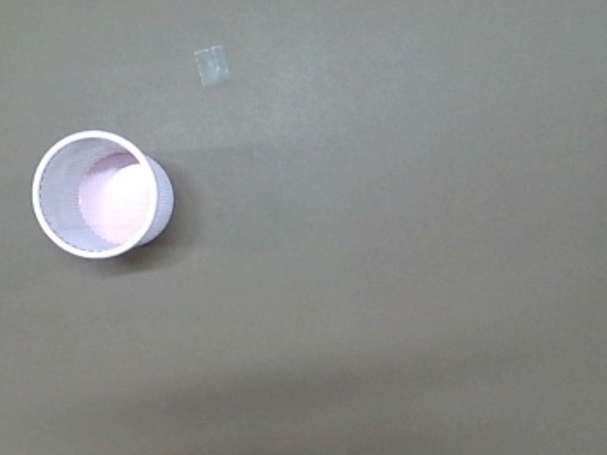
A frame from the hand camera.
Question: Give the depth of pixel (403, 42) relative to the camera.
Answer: Around 56.8 cm.

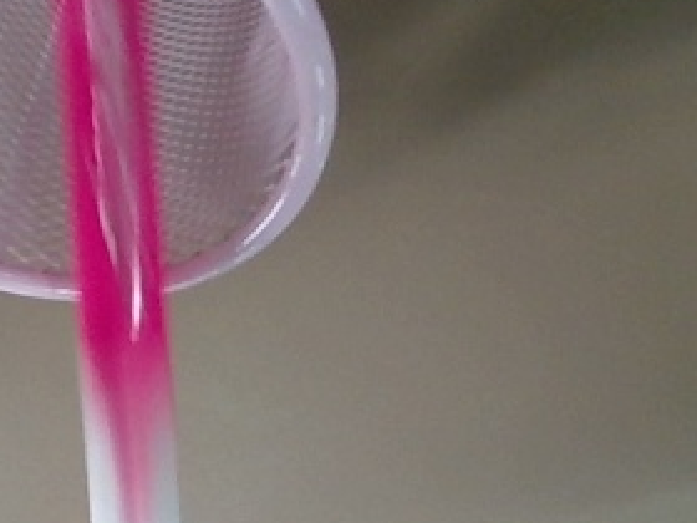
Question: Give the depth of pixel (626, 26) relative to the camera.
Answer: Around 24.4 cm.

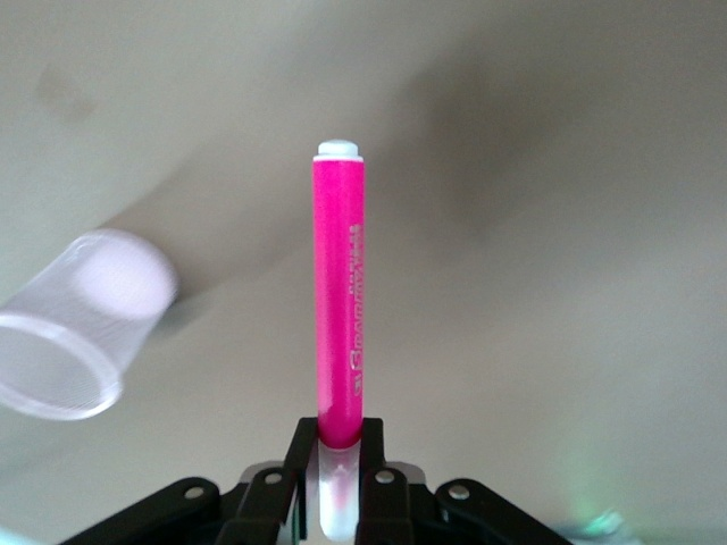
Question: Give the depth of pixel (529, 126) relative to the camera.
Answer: Around 24.9 cm.

